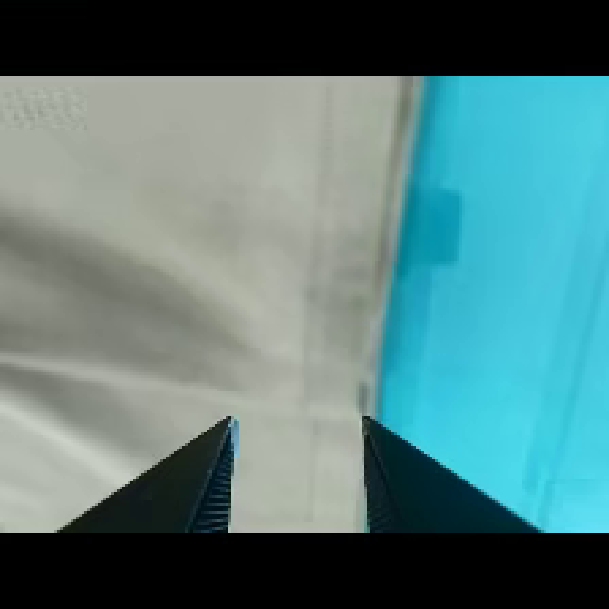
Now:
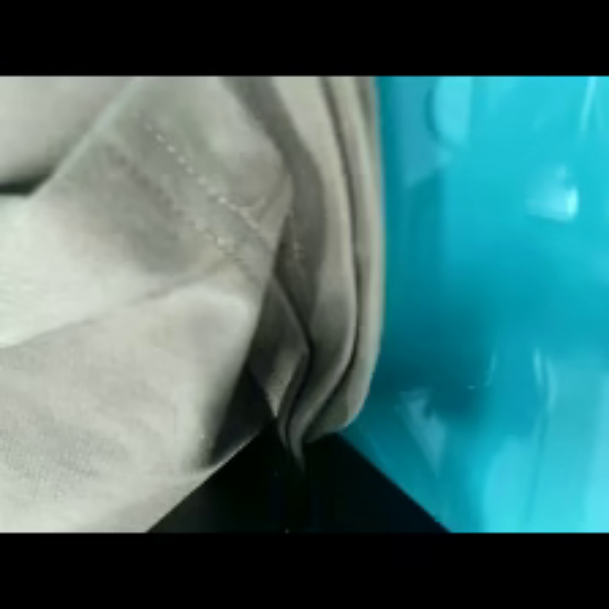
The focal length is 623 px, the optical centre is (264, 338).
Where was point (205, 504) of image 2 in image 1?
on the gripper
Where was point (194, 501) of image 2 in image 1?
on the gripper
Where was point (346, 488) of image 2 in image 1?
on the gripper
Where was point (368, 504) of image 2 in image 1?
on the gripper
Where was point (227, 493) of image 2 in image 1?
on the gripper
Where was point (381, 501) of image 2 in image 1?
on the gripper
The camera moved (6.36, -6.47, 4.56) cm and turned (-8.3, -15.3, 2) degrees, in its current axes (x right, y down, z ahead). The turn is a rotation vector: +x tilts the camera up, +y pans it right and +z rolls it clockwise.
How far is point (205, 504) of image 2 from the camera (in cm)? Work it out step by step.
Match in image 1: it moves with the camera, so can't triangulate
Estimated depth ~ 11.5 cm
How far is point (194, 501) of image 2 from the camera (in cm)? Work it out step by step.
Match in image 1: it moves with the camera, so can't triangulate
Estimated depth ~ 11.6 cm
